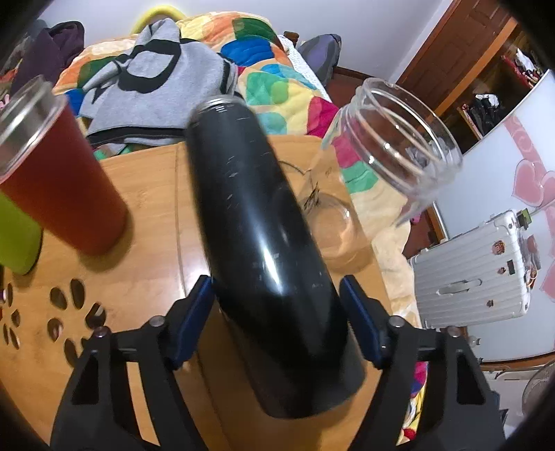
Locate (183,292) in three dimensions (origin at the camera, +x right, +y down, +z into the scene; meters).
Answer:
(-0.065, 0.047, 0.131)

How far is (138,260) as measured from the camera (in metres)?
0.131

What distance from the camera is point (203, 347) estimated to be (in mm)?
119

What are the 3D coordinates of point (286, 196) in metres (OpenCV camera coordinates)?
(0.005, -0.015, 0.116)

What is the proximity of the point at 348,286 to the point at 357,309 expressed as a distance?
1.6 cm

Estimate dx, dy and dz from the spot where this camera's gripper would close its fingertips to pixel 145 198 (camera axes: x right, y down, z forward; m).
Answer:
(-0.109, -0.056, 0.021)

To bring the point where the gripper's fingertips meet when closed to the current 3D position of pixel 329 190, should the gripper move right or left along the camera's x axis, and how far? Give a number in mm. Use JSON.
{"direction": "right", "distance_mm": 27}

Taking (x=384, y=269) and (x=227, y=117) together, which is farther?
(x=384, y=269)

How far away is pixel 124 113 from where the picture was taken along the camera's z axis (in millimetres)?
218

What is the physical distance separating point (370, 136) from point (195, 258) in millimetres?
133

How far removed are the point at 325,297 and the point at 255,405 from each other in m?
0.099

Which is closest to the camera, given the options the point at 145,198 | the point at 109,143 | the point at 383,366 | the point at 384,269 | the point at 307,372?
the point at 383,366

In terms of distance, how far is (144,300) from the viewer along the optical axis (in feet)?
0.397

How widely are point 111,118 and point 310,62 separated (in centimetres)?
148.9

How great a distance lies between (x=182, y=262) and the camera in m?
0.140

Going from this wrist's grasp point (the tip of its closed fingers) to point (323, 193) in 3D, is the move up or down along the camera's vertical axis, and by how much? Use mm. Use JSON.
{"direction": "up", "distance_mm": 52}

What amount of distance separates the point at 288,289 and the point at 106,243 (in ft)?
0.439

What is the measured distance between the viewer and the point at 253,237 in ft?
0.326

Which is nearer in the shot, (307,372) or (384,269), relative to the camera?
(307,372)

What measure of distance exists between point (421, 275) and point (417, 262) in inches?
2.59

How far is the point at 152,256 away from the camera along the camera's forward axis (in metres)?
0.135

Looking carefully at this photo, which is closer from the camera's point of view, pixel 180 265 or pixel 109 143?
pixel 180 265

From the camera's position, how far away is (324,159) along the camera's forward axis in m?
0.103

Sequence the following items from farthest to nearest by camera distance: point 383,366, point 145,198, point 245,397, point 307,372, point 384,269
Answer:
point 384,269
point 145,198
point 245,397
point 307,372
point 383,366

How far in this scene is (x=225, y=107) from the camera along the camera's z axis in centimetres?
13.3

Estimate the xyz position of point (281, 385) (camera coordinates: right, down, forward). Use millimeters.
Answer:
(2, 74, 77)

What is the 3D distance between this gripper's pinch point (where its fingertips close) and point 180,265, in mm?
70
